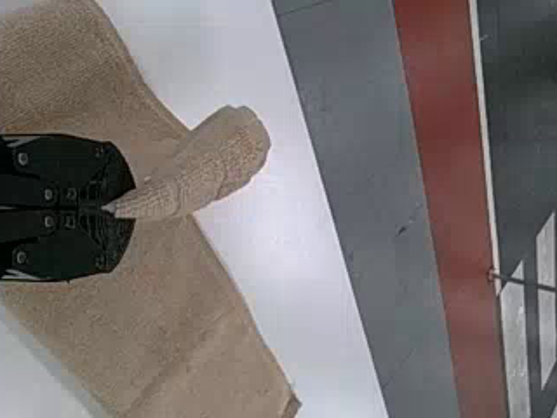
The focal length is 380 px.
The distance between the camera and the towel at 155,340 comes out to 1.1 feet.
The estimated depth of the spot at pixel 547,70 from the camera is 11.5 feet.
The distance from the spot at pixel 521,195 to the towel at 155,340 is 12.4 feet.
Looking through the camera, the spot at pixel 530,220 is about 11.8 feet away.
